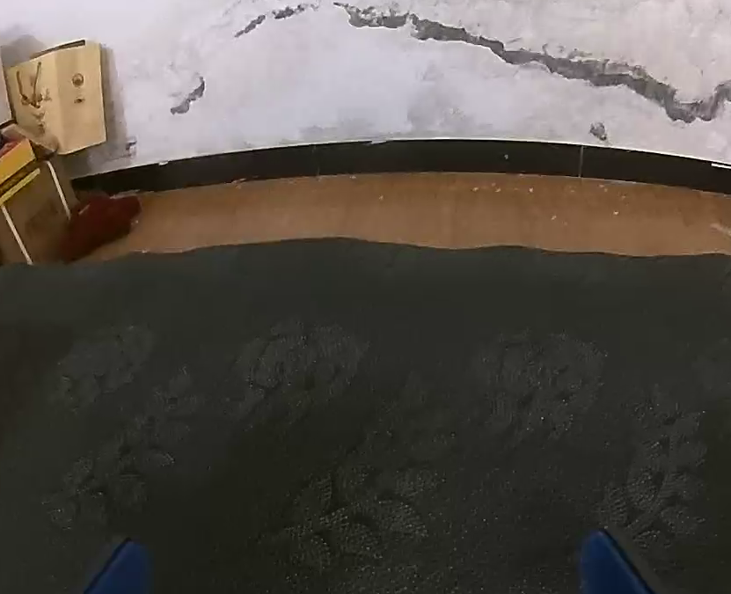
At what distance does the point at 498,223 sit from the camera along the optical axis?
4.426 feet

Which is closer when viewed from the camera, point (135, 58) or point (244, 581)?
point (244, 581)

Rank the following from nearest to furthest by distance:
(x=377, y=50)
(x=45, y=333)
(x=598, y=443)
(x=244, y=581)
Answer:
(x=244, y=581) < (x=598, y=443) < (x=45, y=333) < (x=377, y=50)

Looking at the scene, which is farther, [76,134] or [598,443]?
[76,134]

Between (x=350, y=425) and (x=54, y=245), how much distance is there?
1494 mm

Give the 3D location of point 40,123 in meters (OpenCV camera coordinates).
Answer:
(-1.011, -0.591, 1.413)

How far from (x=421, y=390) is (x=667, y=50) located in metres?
1.47

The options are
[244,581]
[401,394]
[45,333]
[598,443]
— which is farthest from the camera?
[45,333]

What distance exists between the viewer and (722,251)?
120.8cm

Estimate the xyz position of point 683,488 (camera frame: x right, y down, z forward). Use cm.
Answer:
(18.4, 10.3, 25.4)

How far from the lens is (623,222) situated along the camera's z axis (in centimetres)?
133.0

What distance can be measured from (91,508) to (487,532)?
0.774 feet

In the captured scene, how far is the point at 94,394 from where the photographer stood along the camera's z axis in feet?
1.18

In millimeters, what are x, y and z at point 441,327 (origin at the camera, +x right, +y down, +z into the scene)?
(54, 21, 381)

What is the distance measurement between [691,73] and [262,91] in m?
1.26

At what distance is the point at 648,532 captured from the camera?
23.7cm

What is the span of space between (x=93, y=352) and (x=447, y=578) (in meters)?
0.33

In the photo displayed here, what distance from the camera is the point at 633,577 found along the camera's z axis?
0.08 metres

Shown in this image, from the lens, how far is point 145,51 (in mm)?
1436

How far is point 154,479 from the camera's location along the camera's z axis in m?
0.30

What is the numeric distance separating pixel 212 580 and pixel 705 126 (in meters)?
1.72

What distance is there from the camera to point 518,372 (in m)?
0.34

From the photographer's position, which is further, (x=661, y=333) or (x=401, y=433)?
(x=661, y=333)
